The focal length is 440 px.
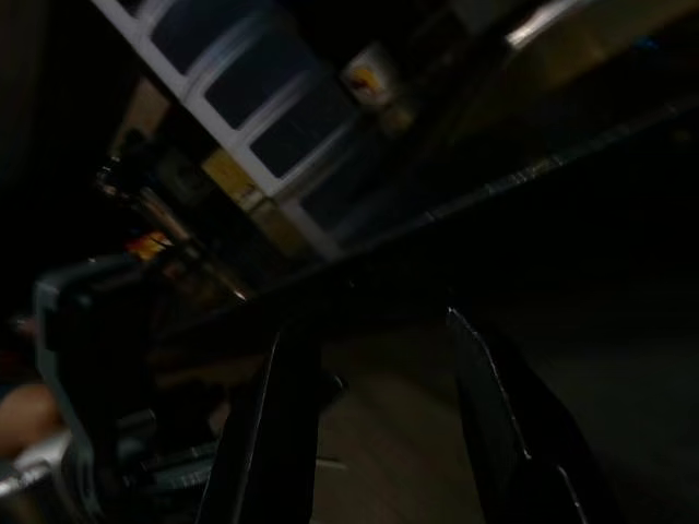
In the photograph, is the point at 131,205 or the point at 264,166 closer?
the point at 264,166

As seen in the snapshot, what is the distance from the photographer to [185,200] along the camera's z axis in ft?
3.096

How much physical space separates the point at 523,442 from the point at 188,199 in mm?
969

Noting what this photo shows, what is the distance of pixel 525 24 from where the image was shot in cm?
52.0

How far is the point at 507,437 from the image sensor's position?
6.9 centimetres

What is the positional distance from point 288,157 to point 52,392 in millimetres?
562

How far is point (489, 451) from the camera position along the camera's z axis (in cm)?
7.5

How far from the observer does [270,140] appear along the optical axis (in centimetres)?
69.4

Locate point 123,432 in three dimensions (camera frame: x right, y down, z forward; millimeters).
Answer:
(-95, 75, 185)

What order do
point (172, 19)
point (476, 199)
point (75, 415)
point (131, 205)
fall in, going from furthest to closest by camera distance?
point (131, 205) > point (172, 19) > point (75, 415) > point (476, 199)

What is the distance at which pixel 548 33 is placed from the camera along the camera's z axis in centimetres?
47.6

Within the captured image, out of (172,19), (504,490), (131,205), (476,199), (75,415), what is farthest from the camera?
(131,205)

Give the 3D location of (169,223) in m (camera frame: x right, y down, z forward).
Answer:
(-0.386, -0.069, 0.950)

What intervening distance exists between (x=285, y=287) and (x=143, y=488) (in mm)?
106

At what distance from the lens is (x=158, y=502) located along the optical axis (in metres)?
0.173

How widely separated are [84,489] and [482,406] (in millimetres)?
176

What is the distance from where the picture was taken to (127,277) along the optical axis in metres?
0.204

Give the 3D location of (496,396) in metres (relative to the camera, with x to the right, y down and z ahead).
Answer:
(0.025, 0.024, 0.075)

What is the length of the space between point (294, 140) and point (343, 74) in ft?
0.446

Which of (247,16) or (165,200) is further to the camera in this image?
(165,200)

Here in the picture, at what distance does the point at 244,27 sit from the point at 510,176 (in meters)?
0.613

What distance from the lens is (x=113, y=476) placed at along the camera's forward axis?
172 millimetres
